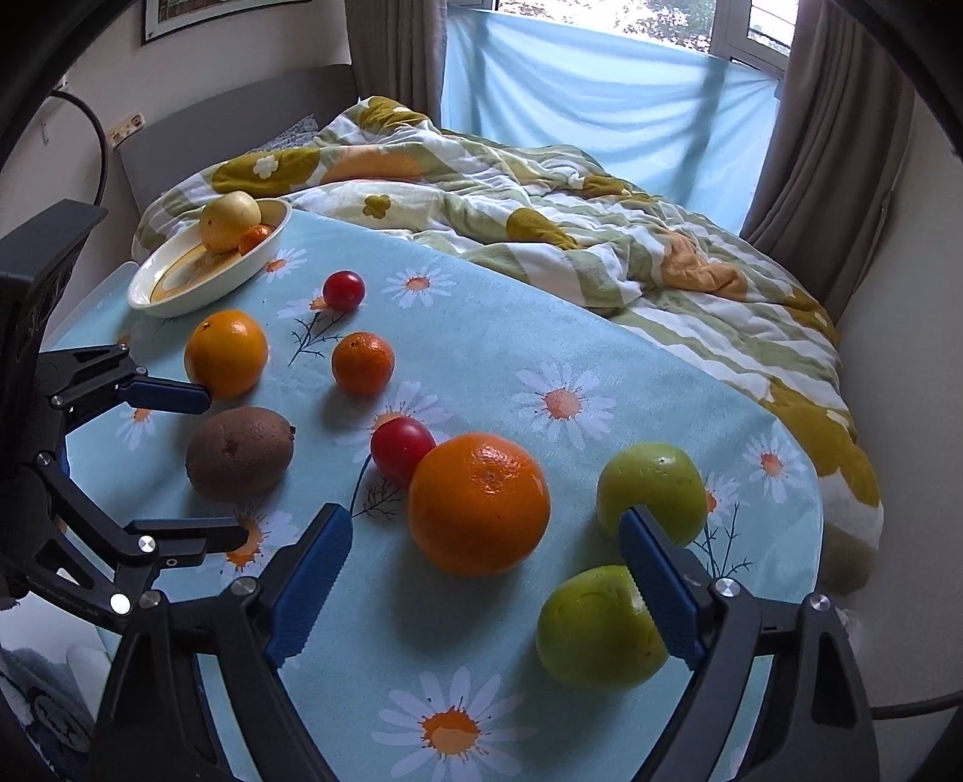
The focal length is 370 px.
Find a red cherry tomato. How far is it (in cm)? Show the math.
Position in the image: (399, 447)
Opposite edges: (380, 471), (415, 418)
Size in pixels = √((415 - 380)² + (471 - 418)²) = 64 px
Actual size ≈ 3.0 cm
Depth = focal length · actual size / size in pixels = 370 · 3.0 / 64 = 17.3 cm
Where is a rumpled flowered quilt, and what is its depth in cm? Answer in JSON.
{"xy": [542, 222], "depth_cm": 62.6}
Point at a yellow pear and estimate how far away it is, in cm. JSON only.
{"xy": [230, 221], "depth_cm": 27.0}
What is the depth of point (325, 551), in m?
0.090
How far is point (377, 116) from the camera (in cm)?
83.9
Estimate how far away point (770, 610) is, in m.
0.056
